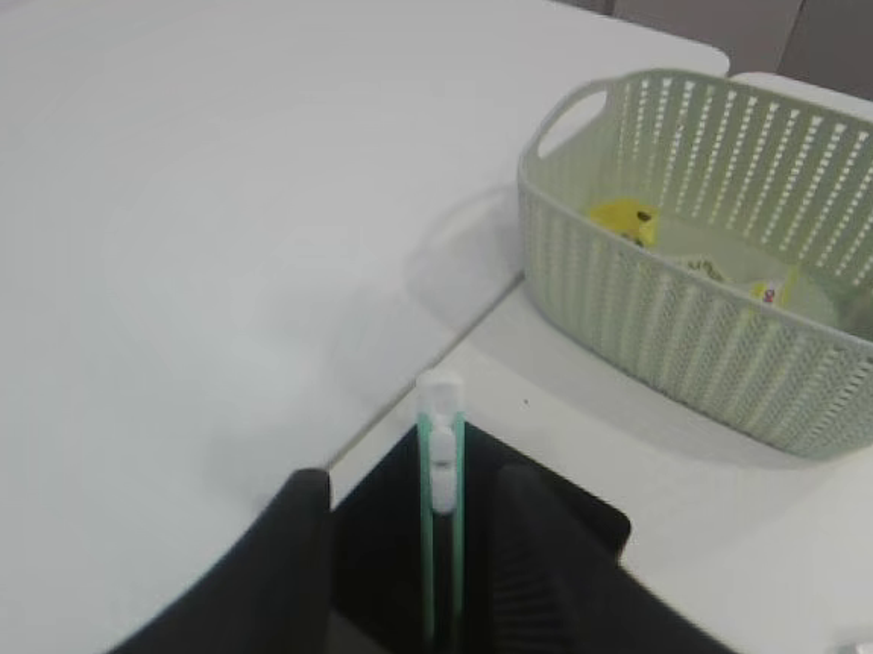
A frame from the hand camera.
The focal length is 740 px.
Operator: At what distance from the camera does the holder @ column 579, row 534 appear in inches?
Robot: 3.8
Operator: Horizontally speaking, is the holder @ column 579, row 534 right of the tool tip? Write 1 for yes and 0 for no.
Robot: 1
